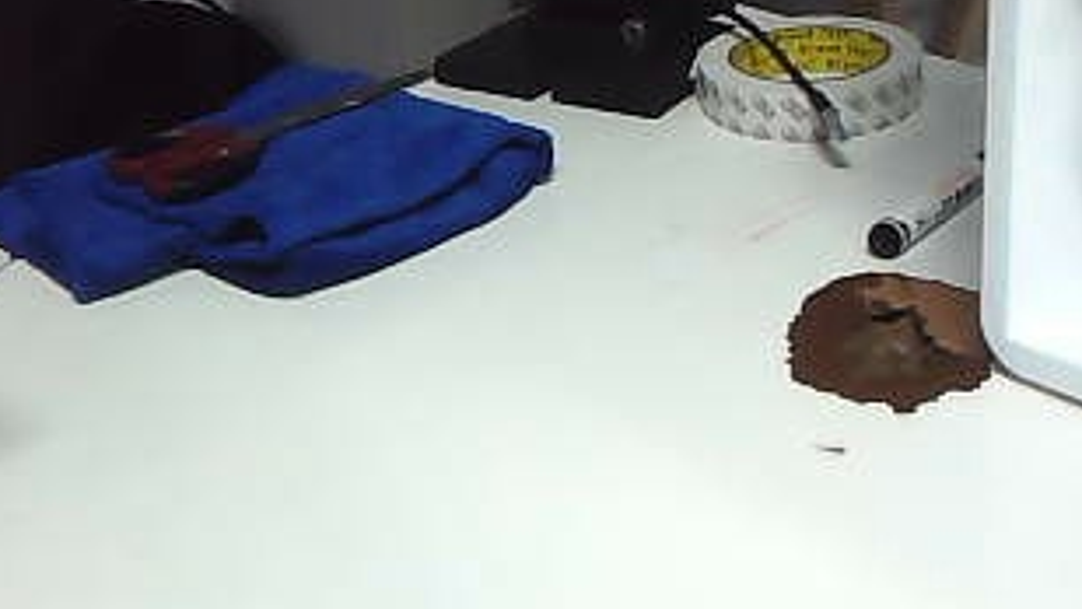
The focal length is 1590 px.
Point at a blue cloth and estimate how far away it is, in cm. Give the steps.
Position in the image: (379, 183)
Opposite edges: (23, 257), (552, 152)
Apparent size = √((552 − 23)² + (257 − 152)²) = 539 px
Real size ≈ 24.5 cm
Depth = focal length × real size ÷ apparent size = 1590 × 24.5 ÷ 539 = 72.3 cm
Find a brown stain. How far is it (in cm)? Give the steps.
Position in the image: (894, 341)
Opposite edges: (789, 343), (982, 343)
Apparent size = 982 − 789 = 193 px
Real size ≈ 7.3 cm
Depth = focal length × real size ÷ apparent size = 1590 × 7.3 ÷ 193 = 60.1 cm
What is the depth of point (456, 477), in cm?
54.9
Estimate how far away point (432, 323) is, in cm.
64.7
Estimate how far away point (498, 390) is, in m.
0.598
